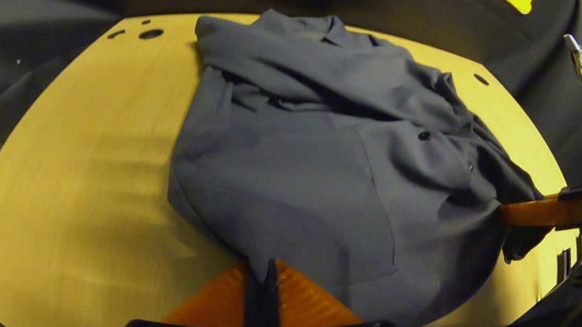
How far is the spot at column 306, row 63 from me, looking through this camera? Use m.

approx. 0.286 m

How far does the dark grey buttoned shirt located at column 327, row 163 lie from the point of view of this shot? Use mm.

approx. 245 mm

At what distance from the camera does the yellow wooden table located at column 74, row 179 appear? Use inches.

approx. 7.6 in

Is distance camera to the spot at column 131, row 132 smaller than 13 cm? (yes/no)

no

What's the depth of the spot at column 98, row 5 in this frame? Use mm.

approx. 360 mm

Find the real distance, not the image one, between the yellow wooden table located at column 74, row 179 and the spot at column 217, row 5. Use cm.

approx. 50.8 cm

